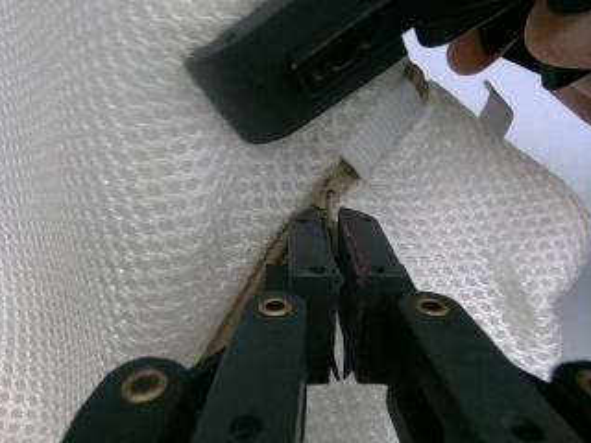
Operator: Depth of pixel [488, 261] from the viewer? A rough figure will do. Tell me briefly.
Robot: Maybe 14 centimeters.
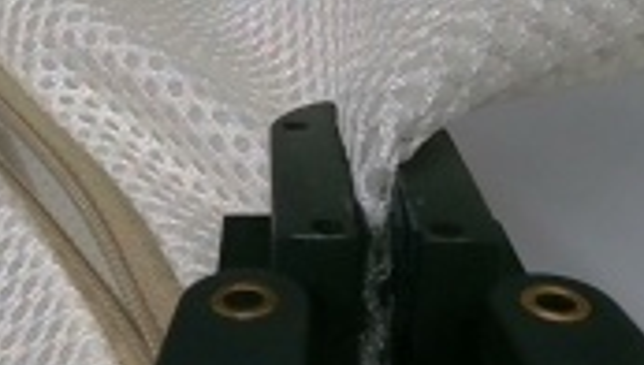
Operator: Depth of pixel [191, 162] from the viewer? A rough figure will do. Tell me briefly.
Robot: Maybe 11 centimeters.
